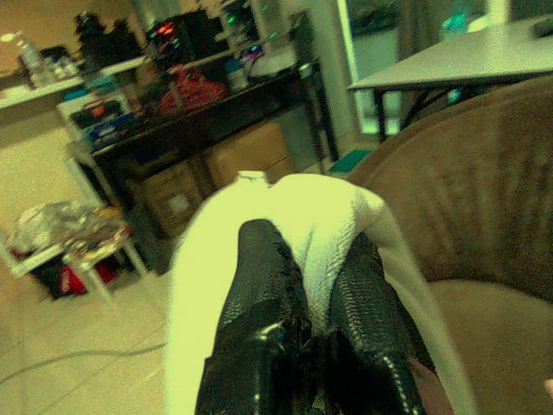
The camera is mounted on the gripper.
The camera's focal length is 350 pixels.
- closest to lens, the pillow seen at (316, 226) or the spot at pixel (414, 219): The pillow seen at (316, 226).
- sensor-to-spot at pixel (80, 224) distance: 154 cm.
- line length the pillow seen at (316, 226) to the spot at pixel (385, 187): 67 cm.
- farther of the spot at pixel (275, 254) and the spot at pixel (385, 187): The spot at pixel (385, 187).
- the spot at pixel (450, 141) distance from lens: 68 cm.
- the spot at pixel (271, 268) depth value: 7 cm.
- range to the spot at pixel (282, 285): 6 cm.
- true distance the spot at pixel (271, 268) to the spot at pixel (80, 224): 171 cm.
